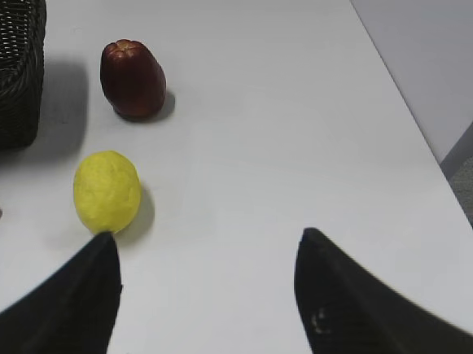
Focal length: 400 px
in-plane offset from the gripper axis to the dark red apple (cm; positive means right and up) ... [-6.7, 0.9]
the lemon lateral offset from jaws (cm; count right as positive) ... -7.3
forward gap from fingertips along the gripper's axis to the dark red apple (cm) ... 28.4
